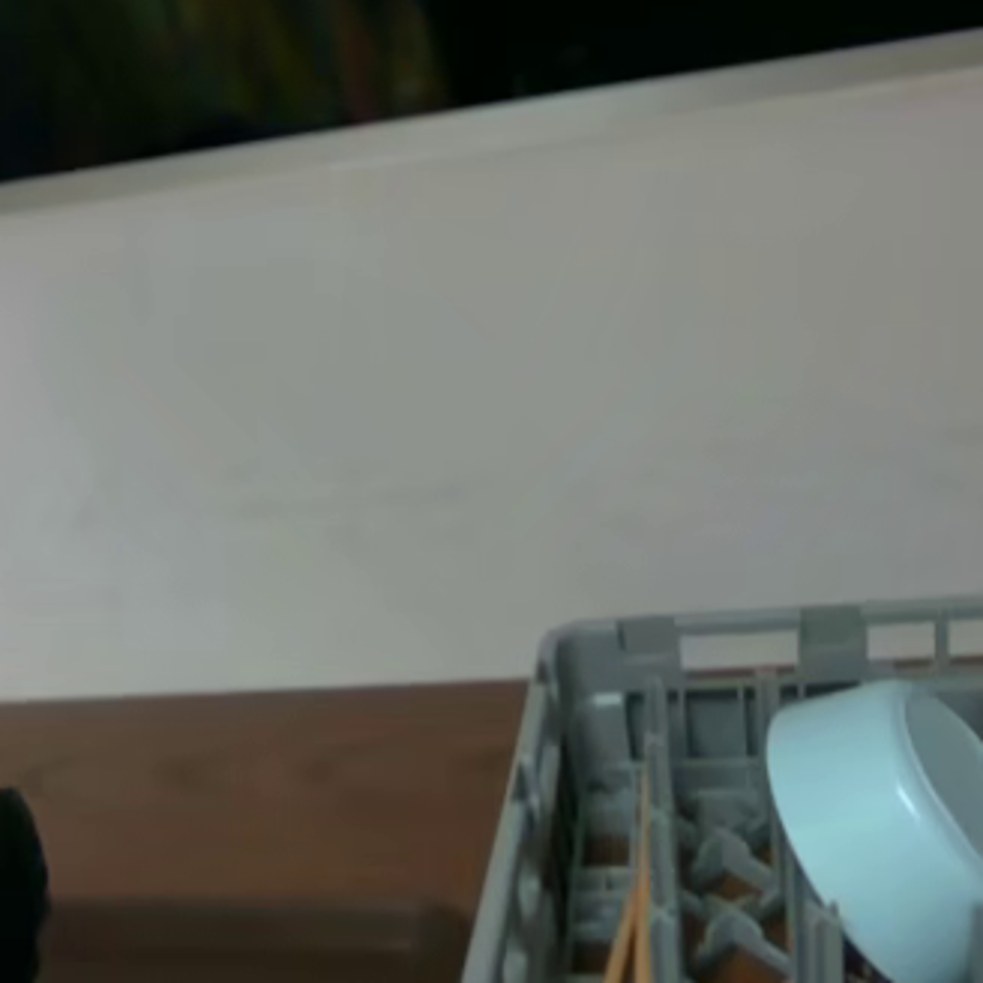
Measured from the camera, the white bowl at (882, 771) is 0.337 metres away.
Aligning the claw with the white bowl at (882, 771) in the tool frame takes 0.133 metres to the right and 0.150 metres down.
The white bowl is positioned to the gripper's right.
